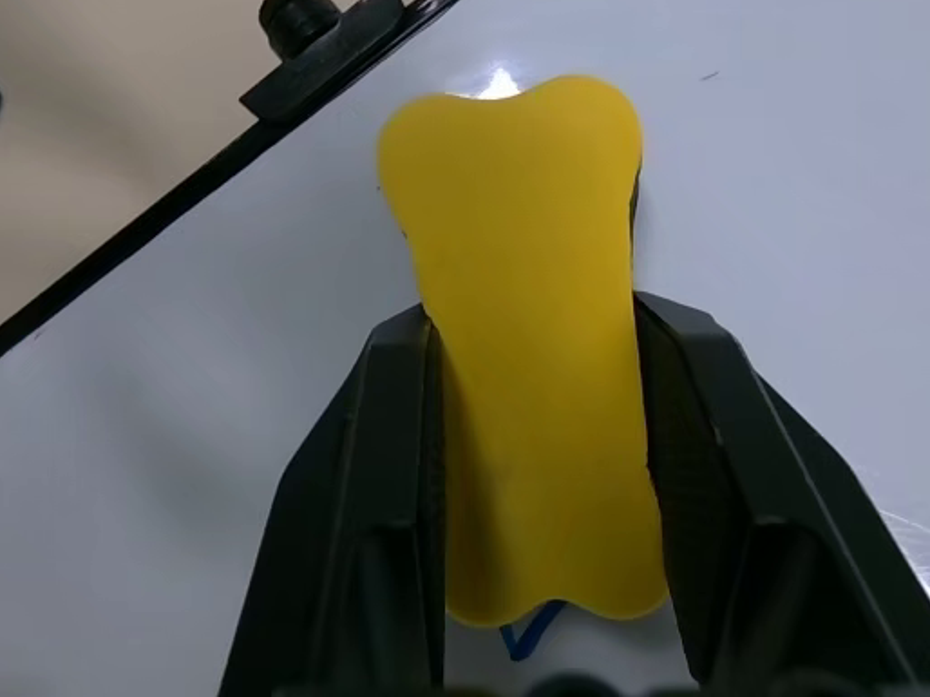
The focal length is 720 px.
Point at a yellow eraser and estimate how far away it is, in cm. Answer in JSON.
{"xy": [529, 373], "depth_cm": 8.9}
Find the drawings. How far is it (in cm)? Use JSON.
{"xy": [529, 632], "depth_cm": 9.4}
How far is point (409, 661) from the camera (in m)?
0.070
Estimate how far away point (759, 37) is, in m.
0.115
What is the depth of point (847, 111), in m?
0.110
